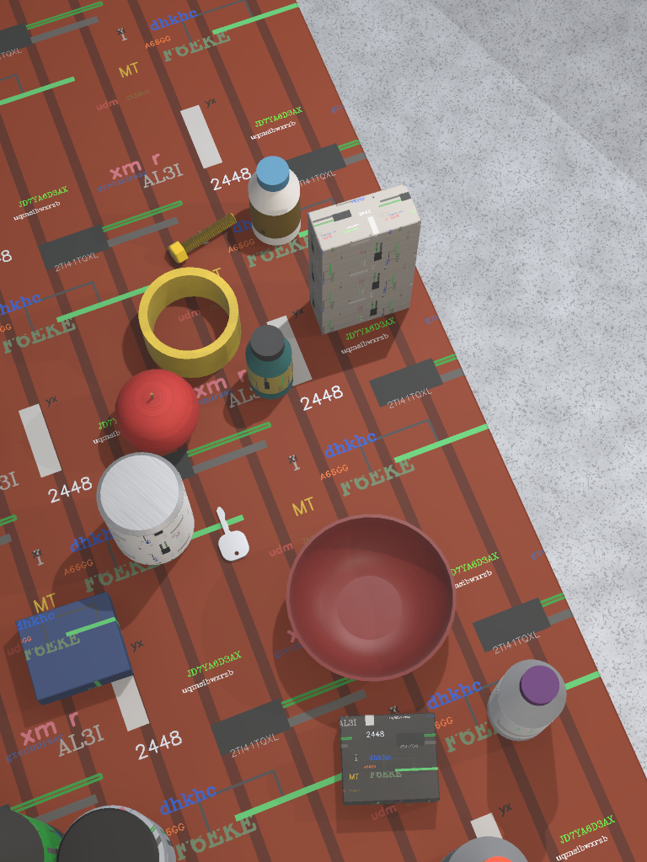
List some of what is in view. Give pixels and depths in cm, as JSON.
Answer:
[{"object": "box", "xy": [74, 648], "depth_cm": 126.3}]

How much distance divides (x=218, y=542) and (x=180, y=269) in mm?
258

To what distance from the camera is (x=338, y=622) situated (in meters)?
1.295

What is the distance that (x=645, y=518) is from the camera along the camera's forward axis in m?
1.994

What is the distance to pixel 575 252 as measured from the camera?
2125 mm

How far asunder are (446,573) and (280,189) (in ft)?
1.252

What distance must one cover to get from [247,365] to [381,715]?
334 mm

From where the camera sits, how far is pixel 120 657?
1261 mm

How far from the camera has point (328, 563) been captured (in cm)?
130.2

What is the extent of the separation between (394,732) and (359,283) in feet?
1.299

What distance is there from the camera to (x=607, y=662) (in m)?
1.930

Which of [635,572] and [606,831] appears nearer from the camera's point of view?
[606,831]

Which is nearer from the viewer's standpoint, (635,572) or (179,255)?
(179,255)

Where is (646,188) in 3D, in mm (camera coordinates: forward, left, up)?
(2158, -479, 359)

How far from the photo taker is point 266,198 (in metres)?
1.343

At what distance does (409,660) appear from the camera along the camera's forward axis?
1.264 m

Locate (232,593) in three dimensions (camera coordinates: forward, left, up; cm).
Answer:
(130.8, 8.1, -14.6)
